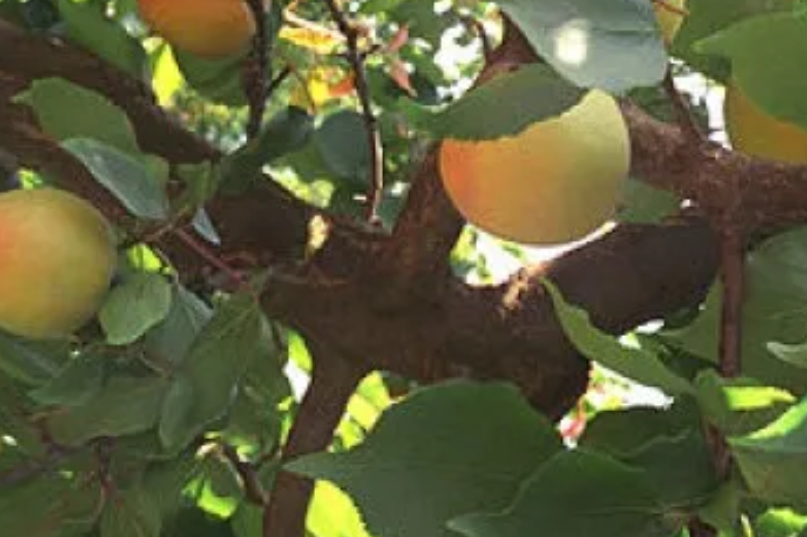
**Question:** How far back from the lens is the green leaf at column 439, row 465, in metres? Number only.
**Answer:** 0.611

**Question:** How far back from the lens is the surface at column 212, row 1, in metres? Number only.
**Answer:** 0.775

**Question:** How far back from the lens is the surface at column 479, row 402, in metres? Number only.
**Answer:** 0.610

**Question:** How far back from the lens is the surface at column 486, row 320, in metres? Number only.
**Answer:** 0.758

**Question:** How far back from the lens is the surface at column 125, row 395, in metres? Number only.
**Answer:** 0.682

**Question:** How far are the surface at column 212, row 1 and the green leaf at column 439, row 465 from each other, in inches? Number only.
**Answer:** 8.2

